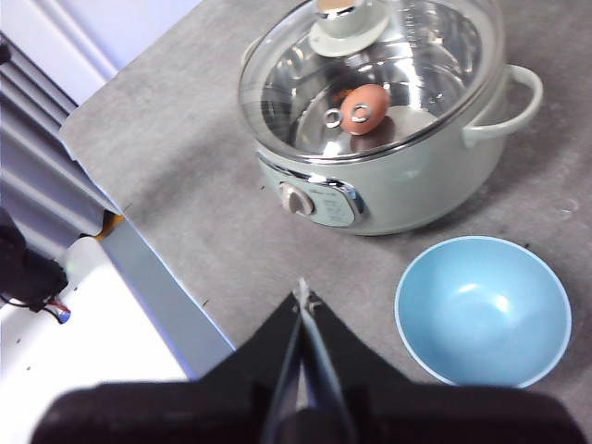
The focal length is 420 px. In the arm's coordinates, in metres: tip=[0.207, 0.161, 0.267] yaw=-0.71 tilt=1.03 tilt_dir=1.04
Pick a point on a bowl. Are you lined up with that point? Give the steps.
Bowl: at (484, 314)
Spot straight below the gripper: (394, 437)
Offset right in the picture ≈ 0.088 m
Offset up in the picture ≈ 0.086 m
Picture right, in the arm's axes = (cos(yaw), sin(yaw)) = (cos(-0.71), sin(-0.71)) = (0.758, -0.652)
Picture up, in the arm's axes = (-sin(yaw), cos(yaw)) = (0.652, 0.758)
Move = offset right × picture right + offset up × picture up = 0.088 × (0.758, -0.652) + 0.086 × (0.652, 0.758) = (0.123, 0.008) m
New position = tip + move = (0.207, 0.161) + (0.123, 0.008) = (0.330, 0.169) m
Length of the move = √(0.123² + 0.008²) = 0.123 m
Lined up (within 0.02 m)? 0.123 ≥ 0.02, so no
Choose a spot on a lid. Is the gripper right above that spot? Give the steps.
Lid: at (432, 53)
Spot straight below the gripper: (394, 437)
Offset right in the picture ≈ 0.091 m
Offset up in the picture ≈ 0.326 m
Picture right, in the arm's axes = (cos(yaw), sin(yaw)) = (cos(-0.71), sin(-0.71)) = (0.758, -0.652)
Picture up, in the arm's axes = (-sin(yaw), cos(yaw)) = (0.652, 0.758)
Move = offset right × picture right + offset up × picture up = 0.091 × (0.758, -0.652) + 0.326 × (0.652, 0.758) = (0.282, 0.188) m
New position = tip + move = (0.207, 0.161) + (0.282, 0.188) = (0.489, 0.349) m
Length of the move = √(0.282² + 0.188²) = 0.339 m
Lined up (within 0.02 m)? 0.339 ≥ 0.02, so no
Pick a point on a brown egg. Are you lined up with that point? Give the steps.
Brown egg: at (364, 105)
Spot straight below the gripper: (394, 437)
Offset right in the picture ≈ 0.018 m, ignoring height (the point only appears left of the landing spot because of the viewpoint)
Offset up in the picture ≈ 0.277 m
Picture right, in the arm's axes = (cos(yaw), sin(yaw)) = (cos(-0.71), sin(-0.71)) = (0.758, -0.652)
Picture up, in the arm's axes = (-sin(yaw), cos(yaw)) = (0.652, 0.758)
Move = offset right × picture right + offset up × picture up = 0.018 × (0.758, -0.652) + 0.277 × (0.652, 0.758) = (0.194, 0.198) m
New position = tip + move = (0.207, 0.161) + (0.194, 0.198) = (0.401, 0.359) m
Length of the move = √(0.194² + 0.198²) = 0.277 m
Lined up (within 0.02 m)? 0.277 ≥ 0.02, so no
